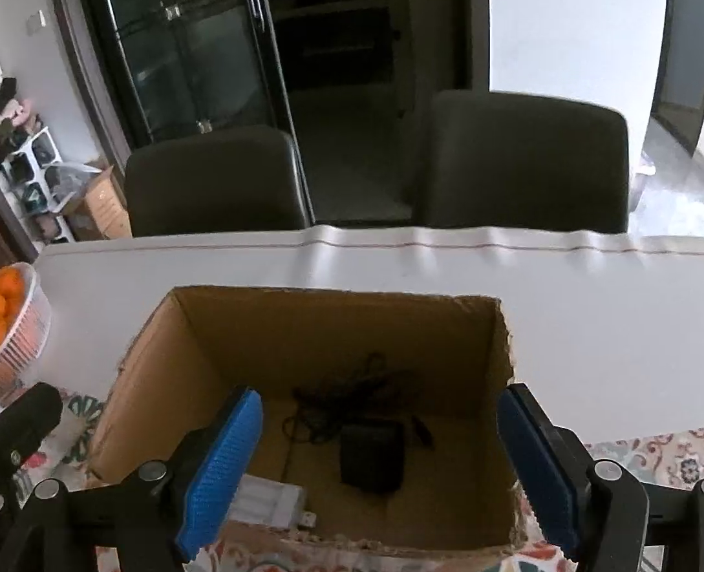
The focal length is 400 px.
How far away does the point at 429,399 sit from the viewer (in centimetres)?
30.1

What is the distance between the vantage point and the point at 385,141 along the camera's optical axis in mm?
2225

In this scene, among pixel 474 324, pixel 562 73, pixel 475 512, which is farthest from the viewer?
pixel 562 73

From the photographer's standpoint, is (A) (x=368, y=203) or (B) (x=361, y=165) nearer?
(A) (x=368, y=203)

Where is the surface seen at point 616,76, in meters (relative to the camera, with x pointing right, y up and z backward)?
(0.848, 0.690, -0.955)

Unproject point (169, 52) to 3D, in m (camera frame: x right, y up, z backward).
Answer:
(-0.722, 0.895, -1.229)

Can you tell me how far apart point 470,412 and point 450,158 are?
1.500 ft

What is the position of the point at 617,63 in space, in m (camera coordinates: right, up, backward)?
(0.836, 0.724, -0.920)

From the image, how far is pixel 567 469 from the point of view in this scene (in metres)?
0.064

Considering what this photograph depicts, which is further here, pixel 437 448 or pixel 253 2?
pixel 253 2

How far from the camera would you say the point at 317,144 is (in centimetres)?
231.7

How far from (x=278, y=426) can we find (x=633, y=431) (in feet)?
1.066

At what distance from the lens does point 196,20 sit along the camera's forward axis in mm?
1129

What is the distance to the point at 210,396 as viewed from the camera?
32.1cm

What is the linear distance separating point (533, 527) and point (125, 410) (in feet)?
1.012

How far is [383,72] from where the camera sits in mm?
2762

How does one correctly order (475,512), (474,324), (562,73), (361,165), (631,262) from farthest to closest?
(361,165) > (562,73) > (631,262) > (475,512) > (474,324)

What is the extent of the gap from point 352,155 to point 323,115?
0.722 m

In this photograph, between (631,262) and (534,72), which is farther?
(534,72)

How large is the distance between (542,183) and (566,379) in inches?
15.28

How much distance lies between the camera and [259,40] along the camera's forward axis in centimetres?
116.1

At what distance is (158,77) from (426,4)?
1.059 m

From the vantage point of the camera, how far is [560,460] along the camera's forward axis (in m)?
0.067
